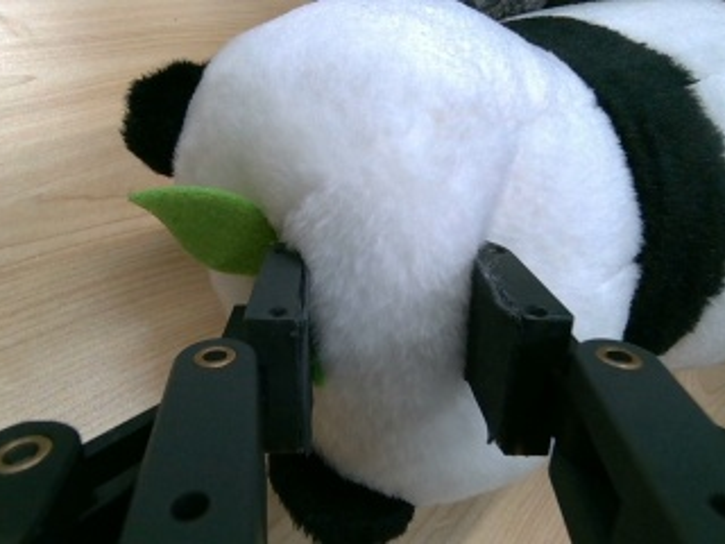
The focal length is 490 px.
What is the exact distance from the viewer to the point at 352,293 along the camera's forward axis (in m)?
0.091

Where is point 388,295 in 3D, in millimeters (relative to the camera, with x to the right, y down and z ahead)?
(5, 4, 91)

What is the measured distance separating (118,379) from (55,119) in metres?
0.109

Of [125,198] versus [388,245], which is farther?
[125,198]

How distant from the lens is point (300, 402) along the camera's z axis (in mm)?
79

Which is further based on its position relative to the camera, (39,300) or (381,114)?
(39,300)

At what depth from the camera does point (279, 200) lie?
96 millimetres

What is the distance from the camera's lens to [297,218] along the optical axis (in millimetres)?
94

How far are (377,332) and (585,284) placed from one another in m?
0.045

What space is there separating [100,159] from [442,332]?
0.506ft

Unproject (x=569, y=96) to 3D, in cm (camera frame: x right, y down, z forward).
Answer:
(4.9, -4.2, 11.9)

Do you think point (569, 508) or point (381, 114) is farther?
point (381, 114)

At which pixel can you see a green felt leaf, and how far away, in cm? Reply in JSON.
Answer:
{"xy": [207, 227], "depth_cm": 10.6}

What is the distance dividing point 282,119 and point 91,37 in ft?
0.586

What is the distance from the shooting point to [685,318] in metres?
0.114

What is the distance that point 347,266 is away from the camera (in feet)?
0.299

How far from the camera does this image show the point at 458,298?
92 mm

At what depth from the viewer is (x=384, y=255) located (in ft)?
0.295
